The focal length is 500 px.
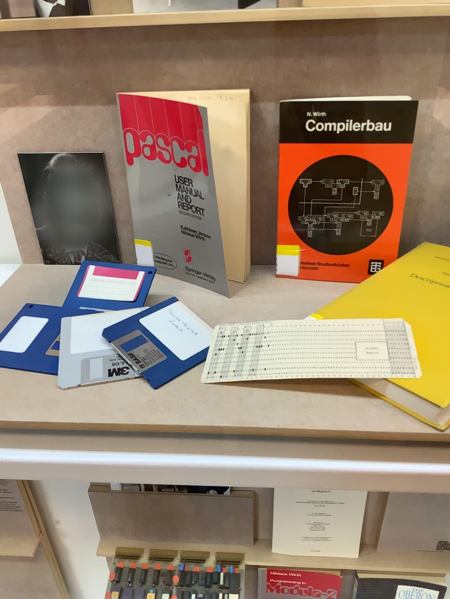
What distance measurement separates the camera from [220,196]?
55 centimetres

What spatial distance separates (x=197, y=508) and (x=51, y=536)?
1.25 feet

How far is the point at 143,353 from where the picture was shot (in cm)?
47

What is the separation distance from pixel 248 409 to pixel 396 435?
0.39ft

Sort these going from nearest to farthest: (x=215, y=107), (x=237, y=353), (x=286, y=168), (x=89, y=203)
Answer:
1. (x=237, y=353)
2. (x=215, y=107)
3. (x=286, y=168)
4. (x=89, y=203)

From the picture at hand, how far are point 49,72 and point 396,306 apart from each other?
45 centimetres

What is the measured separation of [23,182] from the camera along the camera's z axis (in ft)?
2.04

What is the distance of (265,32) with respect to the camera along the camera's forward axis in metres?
0.52

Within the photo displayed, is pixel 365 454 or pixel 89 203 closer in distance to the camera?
pixel 365 454

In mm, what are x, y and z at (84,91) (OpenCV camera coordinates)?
(-158, -228, 564)

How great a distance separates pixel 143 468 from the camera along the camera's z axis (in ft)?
1.48

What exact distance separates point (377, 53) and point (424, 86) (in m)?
0.06

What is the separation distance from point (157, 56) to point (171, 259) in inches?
9.0

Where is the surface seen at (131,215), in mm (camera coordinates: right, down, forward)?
(-116, -98, 627)

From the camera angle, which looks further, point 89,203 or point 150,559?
point 150,559

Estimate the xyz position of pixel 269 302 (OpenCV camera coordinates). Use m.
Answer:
(0.05, 0.01, 0.57)

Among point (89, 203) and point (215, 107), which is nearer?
point (215, 107)

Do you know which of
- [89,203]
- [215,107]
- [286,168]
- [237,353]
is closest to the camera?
[237,353]

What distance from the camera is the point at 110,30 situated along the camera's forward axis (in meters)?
0.53

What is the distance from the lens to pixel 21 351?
1.61 ft

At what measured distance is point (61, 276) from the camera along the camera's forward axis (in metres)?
0.65

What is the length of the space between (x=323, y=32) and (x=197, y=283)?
307mm

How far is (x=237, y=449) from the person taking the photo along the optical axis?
1.40ft
